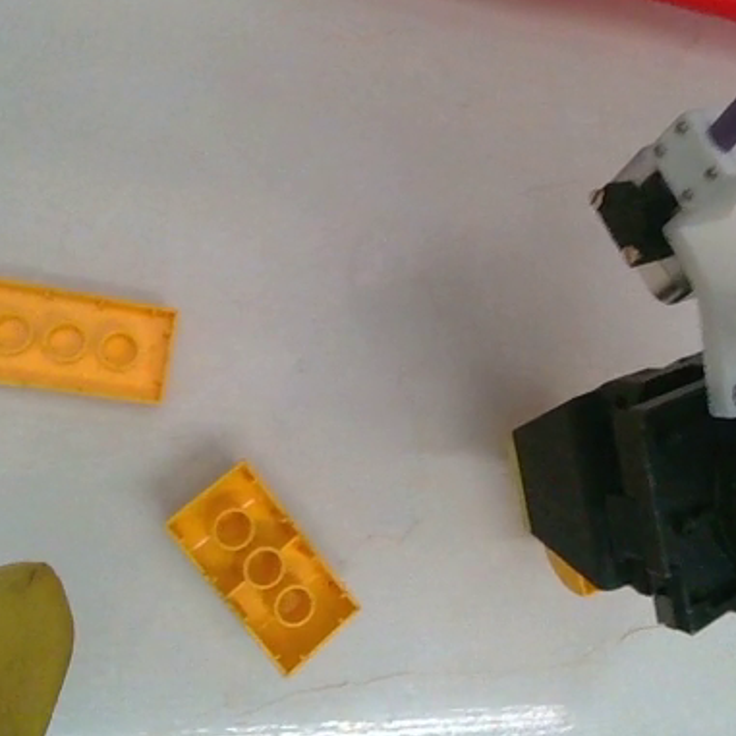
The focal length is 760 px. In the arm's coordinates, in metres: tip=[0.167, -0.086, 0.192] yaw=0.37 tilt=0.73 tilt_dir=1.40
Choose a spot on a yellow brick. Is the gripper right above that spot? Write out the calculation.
Yellow brick: at (261, 565)
Spot straight below the gripper: (232, 506)
Offset right in the image ≈ 0.009 m
Offset up in the image ≈ -0.018 m
Image right, in the arm's axes = (cos(yaw), sin(yaw)) = (cos(0.37), sin(0.37)) = (0.932, 0.362)
Image up, in the arm's axes = (-sin(yaw), cos(yaw)) = (-0.362, 0.932)
Move = offset right * image right + offset up * image up = 0.009 * (0.932, 0.362) + (-0.018) * (-0.362, 0.932) = (0.015, -0.014) m
New position = tip + move = (0.167, -0.086) + (0.015, -0.014) = (0.182, -0.100) m
Length of the move = sqrt(0.015^2 + (-0.014)^2) = 0.021 m
Lined up (within 0.02 m)? 0.021 >= 0.02, so no
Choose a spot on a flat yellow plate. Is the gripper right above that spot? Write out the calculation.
Flat yellow plate: at (58, 340)
Spot straight below the gripper: (232, 506)
Offset right in the image ≈ -0.053 m
Offset up in the image ≈ 0.053 m
Image right, in the arm's axes = (cos(yaw), sin(yaw)) = (cos(0.37), sin(0.37)) = (0.932, 0.362)
Image up, in the arm's axes = (-sin(yaw), cos(yaw)) = (-0.362, 0.932)
Move = offset right * image right + offset up * image up = -0.053 * (0.932, 0.362) + 0.053 * (-0.362, 0.932) = (-0.069, 0.030) m
New position = tip + move = (0.167, -0.086) + (-0.069, 0.030) = (0.098, -0.056) m
Length of the move = sqrt((-0.069)^2 + 0.030^2) = 0.075 m
Lined up (within 0.02 m)? 0.075 >= 0.02, so no
